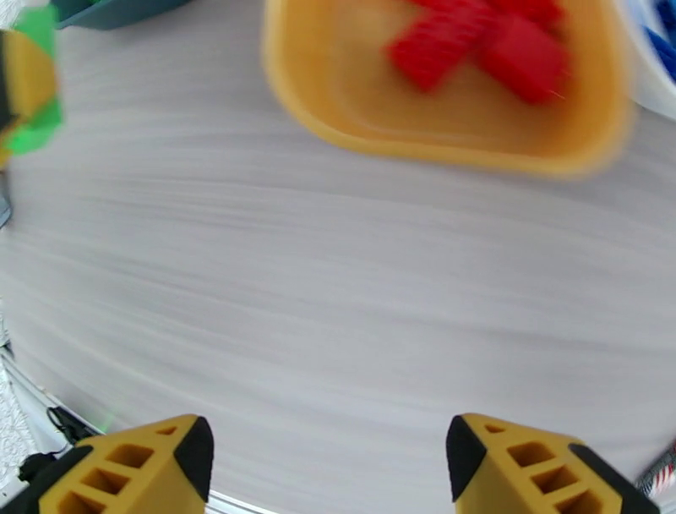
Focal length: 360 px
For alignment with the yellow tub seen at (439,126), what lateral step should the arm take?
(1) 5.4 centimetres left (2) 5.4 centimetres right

(2)

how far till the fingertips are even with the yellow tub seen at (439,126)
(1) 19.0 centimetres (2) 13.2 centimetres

(2)

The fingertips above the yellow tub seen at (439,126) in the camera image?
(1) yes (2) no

(2)

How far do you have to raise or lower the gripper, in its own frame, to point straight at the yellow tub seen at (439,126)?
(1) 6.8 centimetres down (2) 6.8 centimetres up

(2)

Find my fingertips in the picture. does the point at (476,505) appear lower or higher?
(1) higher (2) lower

(2)

